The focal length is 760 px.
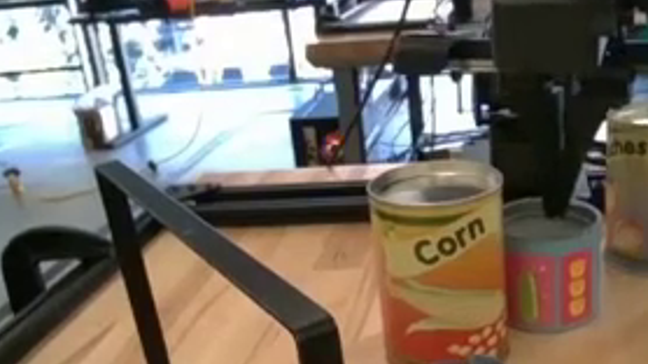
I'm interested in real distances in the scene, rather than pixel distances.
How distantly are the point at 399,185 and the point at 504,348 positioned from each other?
0.335ft

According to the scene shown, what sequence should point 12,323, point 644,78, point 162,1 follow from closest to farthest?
1. point 644,78
2. point 12,323
3. point 162,1

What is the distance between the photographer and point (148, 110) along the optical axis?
441.5 cm

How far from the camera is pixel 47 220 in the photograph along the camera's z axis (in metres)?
3.428

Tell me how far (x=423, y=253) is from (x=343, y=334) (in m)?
0.185

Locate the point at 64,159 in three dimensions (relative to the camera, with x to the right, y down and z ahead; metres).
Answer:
(-1.407, -0.108, 4.296)

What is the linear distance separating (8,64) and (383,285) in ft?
14.287

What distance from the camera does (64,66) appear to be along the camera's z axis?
14.018ft

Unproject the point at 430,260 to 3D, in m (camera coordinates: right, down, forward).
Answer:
(0.052, 0.038, 0.364)

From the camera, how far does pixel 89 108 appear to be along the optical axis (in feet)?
13.672

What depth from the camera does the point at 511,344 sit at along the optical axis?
39.9cm

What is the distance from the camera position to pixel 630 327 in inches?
15.79

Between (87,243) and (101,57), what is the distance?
374.8 centimetres

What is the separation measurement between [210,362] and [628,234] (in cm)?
28.8

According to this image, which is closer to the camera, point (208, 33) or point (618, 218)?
point (618, 218)

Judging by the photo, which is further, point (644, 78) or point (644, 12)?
point (644, 78)

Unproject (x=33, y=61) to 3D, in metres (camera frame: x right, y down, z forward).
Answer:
(-1.547, -0.631, 4.292)

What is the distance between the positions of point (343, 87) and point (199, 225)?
5.949ft

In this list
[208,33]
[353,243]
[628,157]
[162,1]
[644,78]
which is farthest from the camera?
[208,33]

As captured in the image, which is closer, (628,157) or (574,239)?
(574,239)

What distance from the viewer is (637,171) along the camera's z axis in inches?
17.45

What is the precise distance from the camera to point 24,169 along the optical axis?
166.76 inches

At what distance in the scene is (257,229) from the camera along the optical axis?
74.6cm
